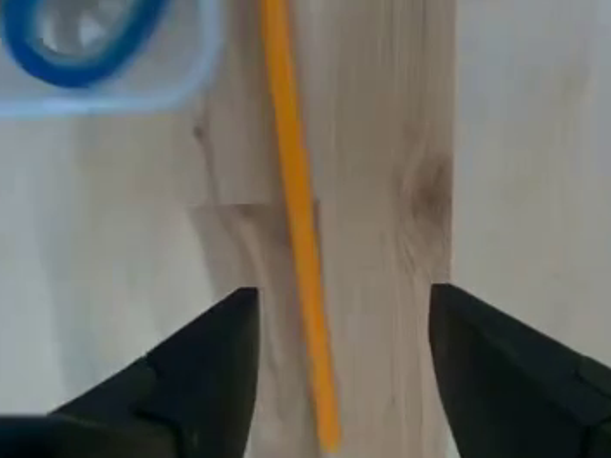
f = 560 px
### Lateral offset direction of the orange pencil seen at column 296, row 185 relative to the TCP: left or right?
Left

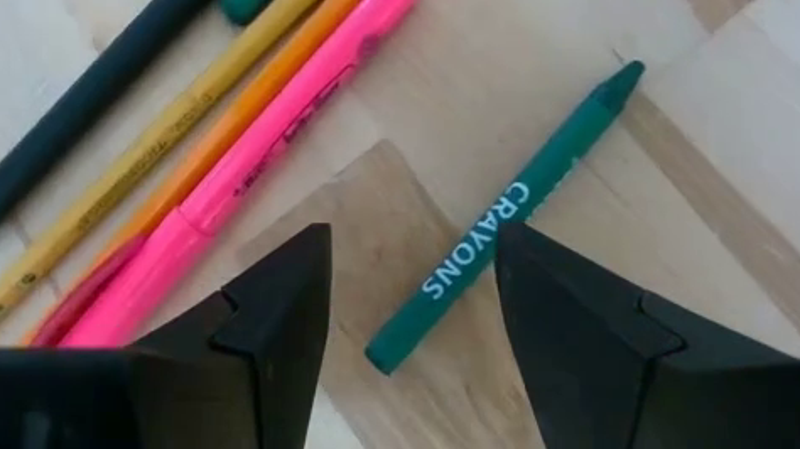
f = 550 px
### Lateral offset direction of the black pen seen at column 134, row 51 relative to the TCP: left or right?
Left

